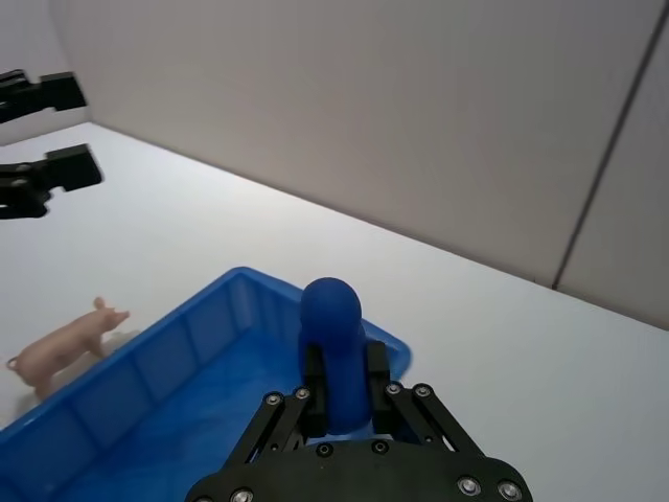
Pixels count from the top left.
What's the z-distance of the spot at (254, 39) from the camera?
About 536mm.
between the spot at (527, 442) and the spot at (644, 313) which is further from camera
The spot at (644, 313).
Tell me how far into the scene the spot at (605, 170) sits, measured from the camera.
About 368mm.
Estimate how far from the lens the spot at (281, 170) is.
About 630mm.
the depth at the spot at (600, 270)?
About 414mm.
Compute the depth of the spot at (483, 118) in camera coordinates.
About 412mm.
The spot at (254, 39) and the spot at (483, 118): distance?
About 317mm.
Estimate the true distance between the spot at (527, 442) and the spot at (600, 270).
About 205mm.
